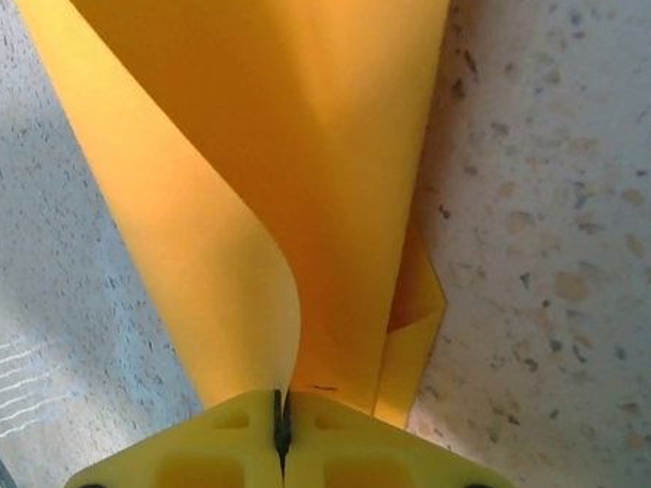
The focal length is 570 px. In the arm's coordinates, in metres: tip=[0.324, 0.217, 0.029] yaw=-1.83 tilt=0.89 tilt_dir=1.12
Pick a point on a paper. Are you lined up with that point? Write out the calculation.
Paper: pixel (289, 103)
Where the gripper would land, going straight down: (337, 394)
Error right in the image ≈ -0.008 m
Error up in the image ≈ 0.050 m
Image right, in the arm's axes = (cos(yaw), sin(yaw)) = (cos(-1.83), sin(-1.83)) = (-0.256, -0.967)
Image up, in the arm's axes = (-sin(yaw), cos(yaw)) = (0.967, -0.256)
Move = error right × image right + error up × image up = -0.008 × (-0.256, -0.967) + 0.050 × (0.967, -0.256) = (0.050, -0.005) m
Target = tip + move = (0.324, 0.217) + (0.050, -0.005) = (0.374, 0.212) m
Distance to move = √(0.050² + (-0.005)²) = 0.050 m
Lined up (within 0.02 m)? 0.050 ≥ 0.02, so no
